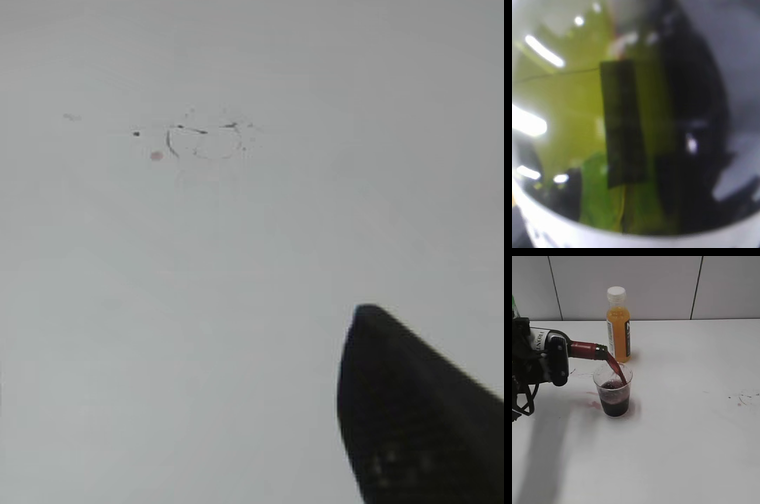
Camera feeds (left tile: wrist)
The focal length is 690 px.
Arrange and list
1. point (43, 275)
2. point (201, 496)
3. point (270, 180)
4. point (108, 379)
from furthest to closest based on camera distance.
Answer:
point (270, 180)
point (43, 275)
point (108, 379)
point (201, 496)

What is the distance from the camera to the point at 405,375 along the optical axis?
0.10 m

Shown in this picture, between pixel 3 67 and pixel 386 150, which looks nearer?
pixel 386 150

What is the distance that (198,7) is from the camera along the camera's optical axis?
514 millimetres

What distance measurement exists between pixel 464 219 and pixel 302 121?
11.7 cm

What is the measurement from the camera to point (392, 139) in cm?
43.9

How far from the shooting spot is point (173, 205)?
0.41m

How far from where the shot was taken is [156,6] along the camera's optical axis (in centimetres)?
51.6

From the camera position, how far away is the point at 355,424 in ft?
0.39

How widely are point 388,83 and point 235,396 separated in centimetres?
24.0

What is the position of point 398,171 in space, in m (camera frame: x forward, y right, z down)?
(0.425, 0.087, -0.048)

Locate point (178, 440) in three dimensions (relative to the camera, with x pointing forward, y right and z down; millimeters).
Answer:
(335, -35, 91)

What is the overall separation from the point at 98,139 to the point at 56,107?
0.04 metres

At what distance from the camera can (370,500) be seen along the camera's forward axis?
0.375ft

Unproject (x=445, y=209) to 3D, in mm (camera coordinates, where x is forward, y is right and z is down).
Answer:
(410, 110, -25)

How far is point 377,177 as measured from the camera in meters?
0.42

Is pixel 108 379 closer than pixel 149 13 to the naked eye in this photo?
Yes

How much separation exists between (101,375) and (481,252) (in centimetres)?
21.6

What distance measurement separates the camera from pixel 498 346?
1.194 feet

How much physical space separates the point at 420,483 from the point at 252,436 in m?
0.25

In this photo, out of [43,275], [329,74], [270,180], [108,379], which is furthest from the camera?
[329,74]

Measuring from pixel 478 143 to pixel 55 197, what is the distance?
0.26 meters

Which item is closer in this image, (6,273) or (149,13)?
(6,273)
